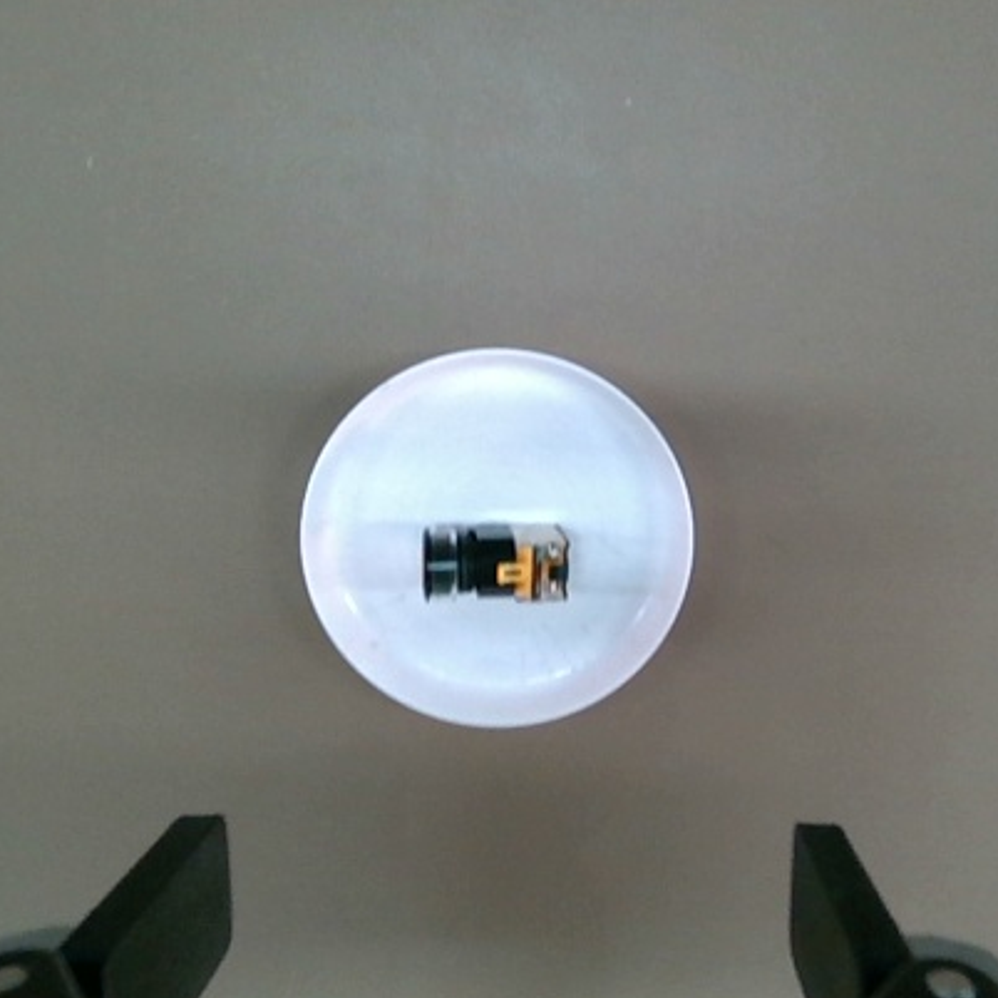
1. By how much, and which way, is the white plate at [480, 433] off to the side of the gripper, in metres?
left: 0.035 m
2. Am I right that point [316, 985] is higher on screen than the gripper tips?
no
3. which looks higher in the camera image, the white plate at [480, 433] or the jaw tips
the white plate at [480, 433]
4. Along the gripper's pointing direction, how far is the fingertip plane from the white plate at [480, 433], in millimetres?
304 mm
